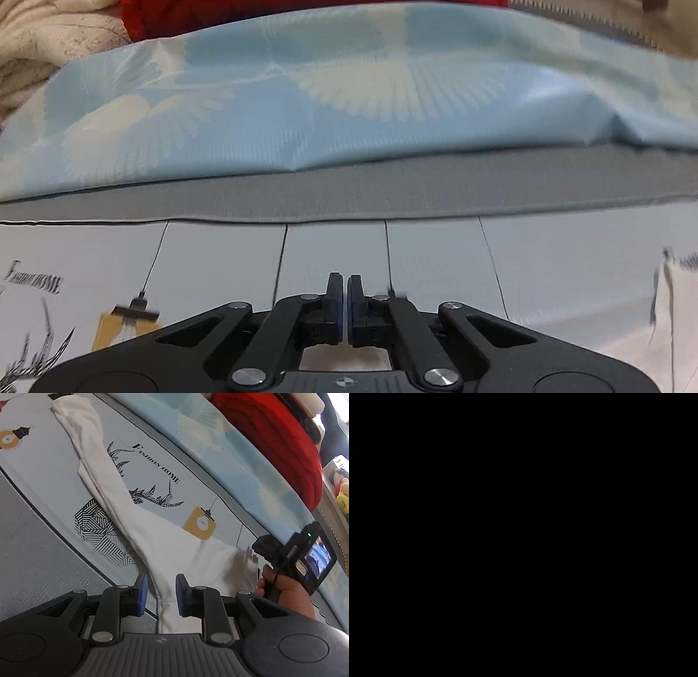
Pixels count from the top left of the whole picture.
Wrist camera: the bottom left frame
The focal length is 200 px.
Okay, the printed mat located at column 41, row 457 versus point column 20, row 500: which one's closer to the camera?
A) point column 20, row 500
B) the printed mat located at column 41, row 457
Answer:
A
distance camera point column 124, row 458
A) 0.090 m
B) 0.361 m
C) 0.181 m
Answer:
B
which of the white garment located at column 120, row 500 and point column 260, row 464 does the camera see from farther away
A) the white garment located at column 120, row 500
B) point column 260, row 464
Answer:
B
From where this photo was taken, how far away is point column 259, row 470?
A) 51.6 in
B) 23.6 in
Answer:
B
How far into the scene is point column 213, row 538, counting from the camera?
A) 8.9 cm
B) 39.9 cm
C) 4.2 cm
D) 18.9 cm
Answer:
B
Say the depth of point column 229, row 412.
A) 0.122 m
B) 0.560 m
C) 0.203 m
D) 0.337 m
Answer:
B
